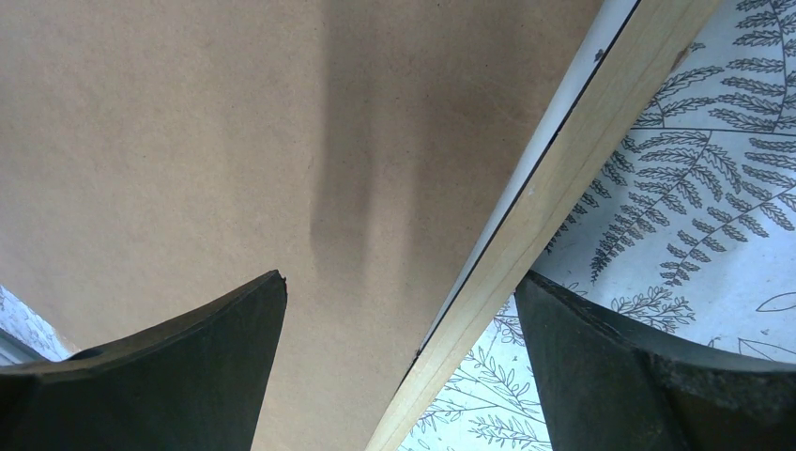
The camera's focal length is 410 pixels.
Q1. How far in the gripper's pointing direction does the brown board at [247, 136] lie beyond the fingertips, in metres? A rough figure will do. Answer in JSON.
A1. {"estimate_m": 0.06}

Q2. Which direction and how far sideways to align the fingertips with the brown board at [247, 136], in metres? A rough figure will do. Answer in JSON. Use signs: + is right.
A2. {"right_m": -0.06}

